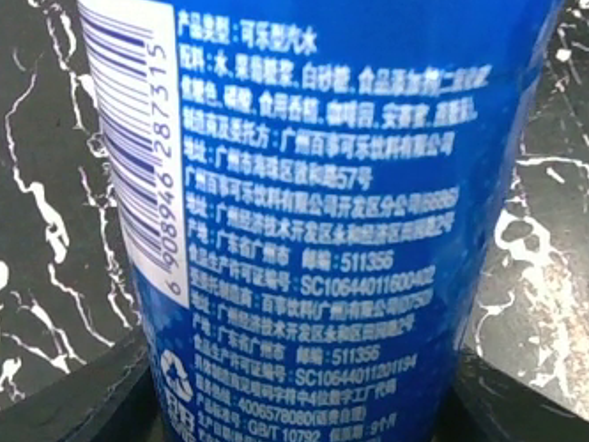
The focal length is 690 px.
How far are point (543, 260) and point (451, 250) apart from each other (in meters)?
0.311

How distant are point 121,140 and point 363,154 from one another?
0.027 meters

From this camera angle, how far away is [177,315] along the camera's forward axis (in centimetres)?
7.9

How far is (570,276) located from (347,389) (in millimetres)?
312

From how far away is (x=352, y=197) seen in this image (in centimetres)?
6.4

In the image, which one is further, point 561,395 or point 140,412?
point 561,395

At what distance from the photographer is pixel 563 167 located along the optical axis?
0.361 metres

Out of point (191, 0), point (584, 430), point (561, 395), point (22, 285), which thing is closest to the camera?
point (191, 0)

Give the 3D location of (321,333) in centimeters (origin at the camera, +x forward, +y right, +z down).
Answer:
(7.2, 0.3, 1.2)

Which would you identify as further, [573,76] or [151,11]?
[573,76]

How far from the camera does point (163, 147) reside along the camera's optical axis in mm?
68

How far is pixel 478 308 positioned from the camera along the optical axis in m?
0.366

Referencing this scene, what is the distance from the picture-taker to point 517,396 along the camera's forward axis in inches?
3.65

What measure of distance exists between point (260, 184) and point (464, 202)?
2.0 cm

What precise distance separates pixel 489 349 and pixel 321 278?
0.318 m

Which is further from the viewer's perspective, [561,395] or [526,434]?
[561,395]

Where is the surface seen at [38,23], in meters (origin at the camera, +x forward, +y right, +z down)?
(0.435, -0.161, -0.124)

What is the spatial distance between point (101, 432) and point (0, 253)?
38.5 cm

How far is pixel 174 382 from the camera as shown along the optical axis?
3.41 inches

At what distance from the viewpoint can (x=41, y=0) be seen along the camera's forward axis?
0.436 meters

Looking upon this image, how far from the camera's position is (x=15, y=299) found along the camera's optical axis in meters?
0.424

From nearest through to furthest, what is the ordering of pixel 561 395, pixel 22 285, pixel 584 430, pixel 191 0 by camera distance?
pixel 191 0, pixel 584 430, pixel 561 395, pixel 22 285

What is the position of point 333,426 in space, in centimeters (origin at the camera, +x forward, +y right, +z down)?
(8.0, 0.5, 2.4)
